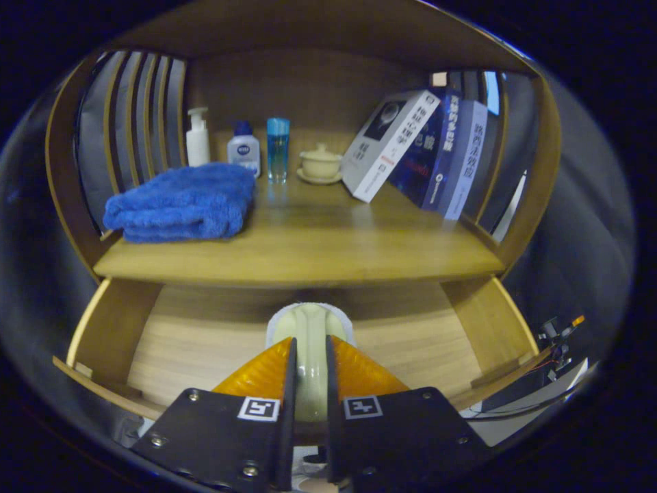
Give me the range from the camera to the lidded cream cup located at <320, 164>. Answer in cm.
About 37.9 cm.
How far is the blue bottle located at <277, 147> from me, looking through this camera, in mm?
About 372 mm.
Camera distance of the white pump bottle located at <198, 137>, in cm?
About 32.8 cm.
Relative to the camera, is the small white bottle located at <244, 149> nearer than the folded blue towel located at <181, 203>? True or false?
False.
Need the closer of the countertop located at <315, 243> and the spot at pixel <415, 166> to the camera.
The countertop located at <315, 243>.
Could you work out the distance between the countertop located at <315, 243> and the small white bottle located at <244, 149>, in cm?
About 29.4 cm.
